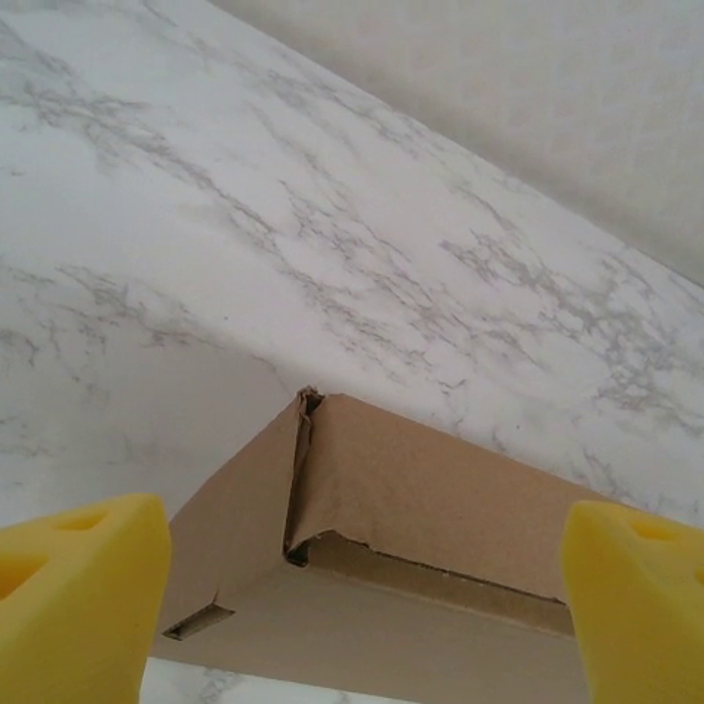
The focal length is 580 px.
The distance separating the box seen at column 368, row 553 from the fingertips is 1.7 inches.
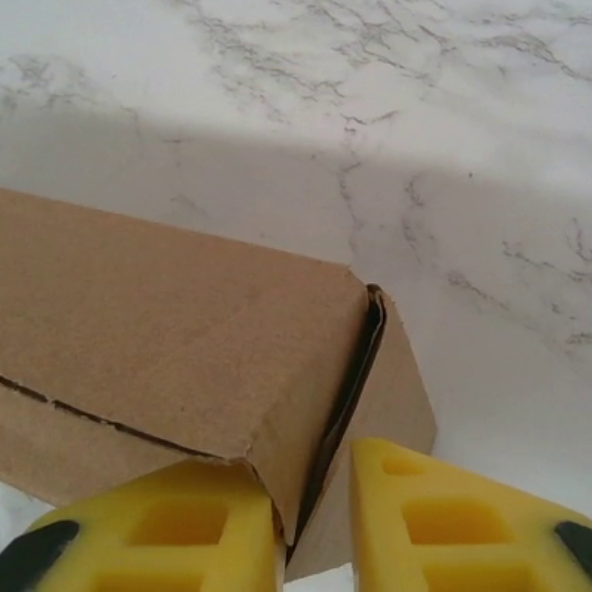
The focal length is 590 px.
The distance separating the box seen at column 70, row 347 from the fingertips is 1.8 inches.
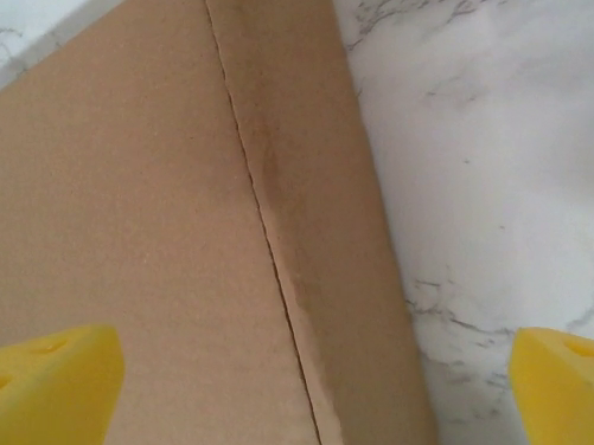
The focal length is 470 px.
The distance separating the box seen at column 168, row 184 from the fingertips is 2.5 inches.
